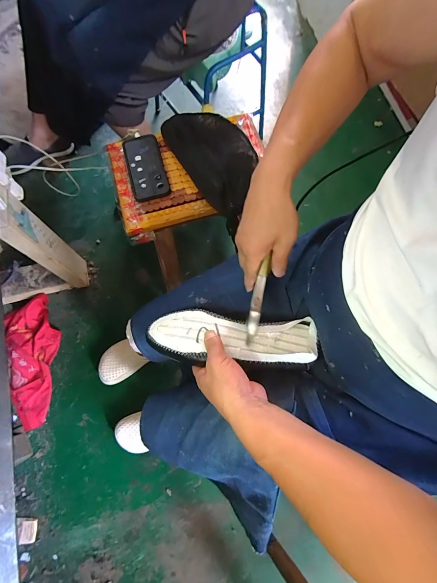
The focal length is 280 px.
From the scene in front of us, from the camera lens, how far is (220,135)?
2.040 ft

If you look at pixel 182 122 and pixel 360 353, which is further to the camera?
pixel 182 122

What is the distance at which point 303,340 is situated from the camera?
404mm

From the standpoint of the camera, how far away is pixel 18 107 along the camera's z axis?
122.0cm

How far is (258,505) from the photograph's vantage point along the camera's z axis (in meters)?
0.403

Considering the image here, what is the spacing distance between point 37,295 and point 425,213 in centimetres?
109.3

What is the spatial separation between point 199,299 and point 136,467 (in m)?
0.701

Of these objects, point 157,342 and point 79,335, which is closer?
point 157,342

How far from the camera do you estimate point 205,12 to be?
0.675m

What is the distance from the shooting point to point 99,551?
0.811m

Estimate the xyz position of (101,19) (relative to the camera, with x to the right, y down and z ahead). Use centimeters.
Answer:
(-28.1, -65.4, 67.8)

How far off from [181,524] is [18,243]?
0.895 meters

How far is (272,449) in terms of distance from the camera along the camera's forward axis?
0.947ft

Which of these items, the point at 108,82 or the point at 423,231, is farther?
the point at 108,82

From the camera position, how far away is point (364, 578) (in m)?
0.211

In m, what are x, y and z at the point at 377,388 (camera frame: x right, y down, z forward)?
(0.178, 0.108, 0.316)

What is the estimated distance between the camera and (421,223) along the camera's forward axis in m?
0.254

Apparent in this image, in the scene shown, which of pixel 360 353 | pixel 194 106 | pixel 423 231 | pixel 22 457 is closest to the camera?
pixel 423 231

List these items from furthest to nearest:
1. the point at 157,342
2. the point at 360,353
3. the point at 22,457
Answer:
the point at 22,457
the point at 157,342
the point at 360,353

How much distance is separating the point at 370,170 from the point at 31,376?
46.91 inches

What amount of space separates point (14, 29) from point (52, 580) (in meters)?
2.288

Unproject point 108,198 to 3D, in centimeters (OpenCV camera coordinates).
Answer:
(-46.6, -39.5, 119.6)

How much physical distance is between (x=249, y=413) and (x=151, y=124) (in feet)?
5.040
